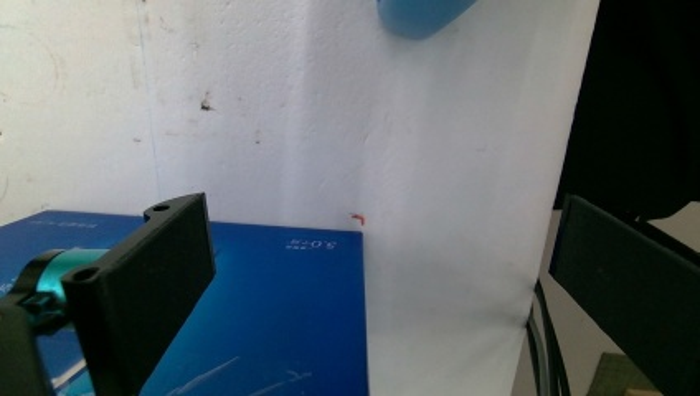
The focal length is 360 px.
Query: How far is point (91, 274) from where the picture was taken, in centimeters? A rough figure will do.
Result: 6 centimeters.
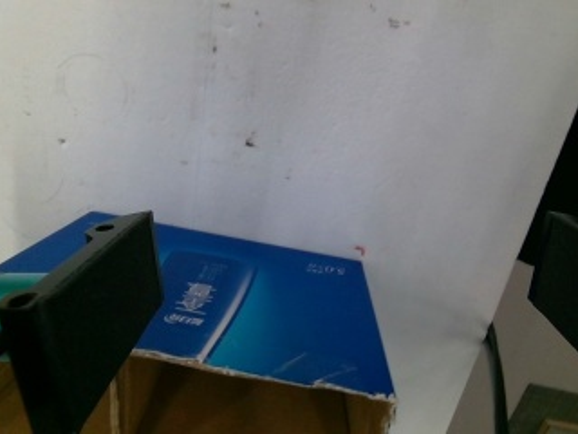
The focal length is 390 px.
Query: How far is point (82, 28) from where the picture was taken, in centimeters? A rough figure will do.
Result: 30 centimeters.
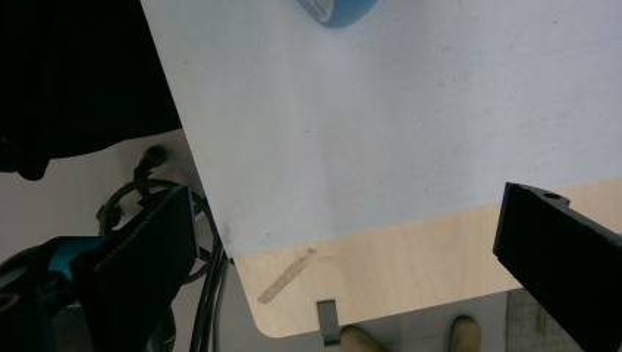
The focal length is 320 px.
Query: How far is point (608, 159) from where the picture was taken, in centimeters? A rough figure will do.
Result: 28 centimeters.
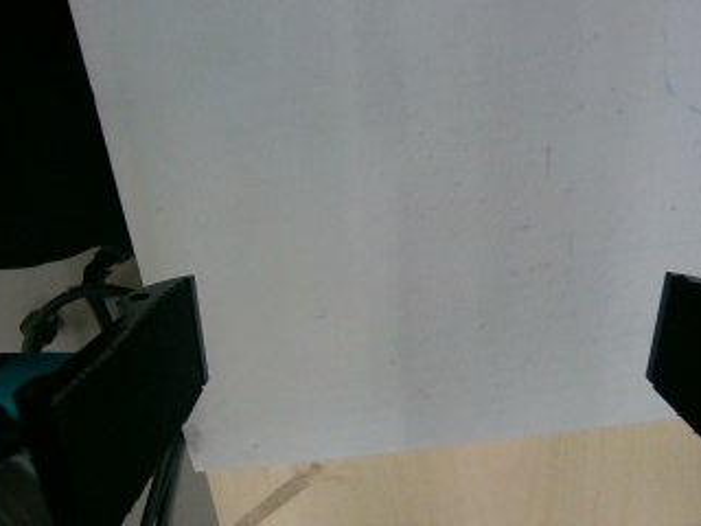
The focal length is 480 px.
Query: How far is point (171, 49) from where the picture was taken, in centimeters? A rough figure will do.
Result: 25 centimeters.
